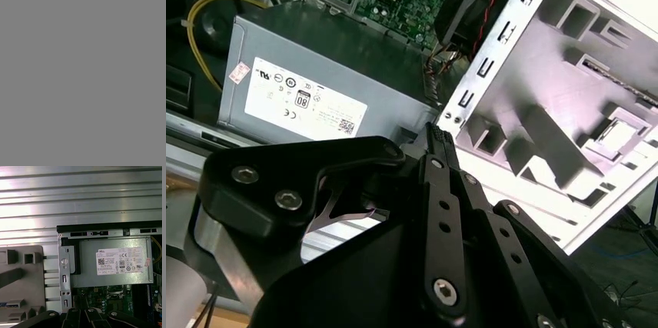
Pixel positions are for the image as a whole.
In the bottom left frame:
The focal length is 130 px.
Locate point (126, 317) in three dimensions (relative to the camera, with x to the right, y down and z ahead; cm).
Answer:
(3.4, 5.3, 10.1)

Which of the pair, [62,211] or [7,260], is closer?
[7,260]

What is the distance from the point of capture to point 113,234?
216 millimetres

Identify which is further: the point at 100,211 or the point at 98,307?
the point at 100,211

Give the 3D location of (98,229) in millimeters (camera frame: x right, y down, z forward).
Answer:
(28, -27, 214)

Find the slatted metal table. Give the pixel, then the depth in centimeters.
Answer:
[65,193], 38.5 centimeters

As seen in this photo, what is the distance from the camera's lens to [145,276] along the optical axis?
226 mm

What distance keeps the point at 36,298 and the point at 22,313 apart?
51 millimetres

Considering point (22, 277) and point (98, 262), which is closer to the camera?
point (98, 262)

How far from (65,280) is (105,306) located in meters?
0.206

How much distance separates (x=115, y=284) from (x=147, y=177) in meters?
0.347

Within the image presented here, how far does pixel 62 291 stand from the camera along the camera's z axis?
0.203m

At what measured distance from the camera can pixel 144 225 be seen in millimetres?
217

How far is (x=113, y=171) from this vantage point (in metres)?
0.396

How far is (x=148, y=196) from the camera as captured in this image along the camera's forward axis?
400 millimetres

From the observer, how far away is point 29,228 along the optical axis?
0.374m

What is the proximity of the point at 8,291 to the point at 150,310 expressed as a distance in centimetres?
37.9

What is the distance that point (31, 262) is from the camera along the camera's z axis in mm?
356
